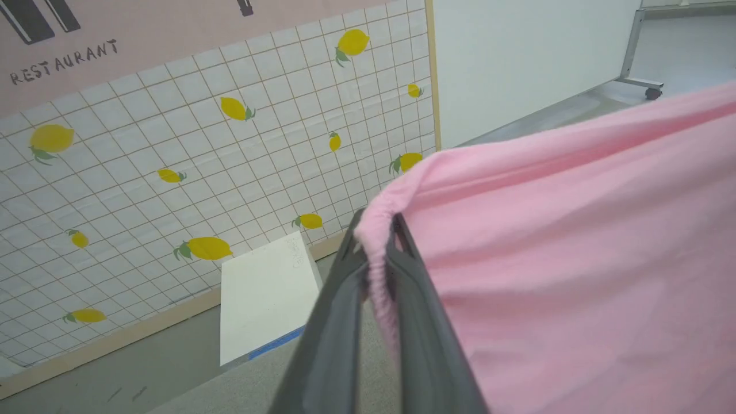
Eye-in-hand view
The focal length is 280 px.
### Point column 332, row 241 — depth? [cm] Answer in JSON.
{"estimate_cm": 86.0}

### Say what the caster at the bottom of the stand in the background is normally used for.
rolling the stand around

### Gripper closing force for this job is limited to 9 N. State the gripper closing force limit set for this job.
9 N

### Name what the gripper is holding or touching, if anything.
a pink cloth

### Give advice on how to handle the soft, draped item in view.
Keep a firm grip on its edge and move slowly so it doesn't slip or snag.

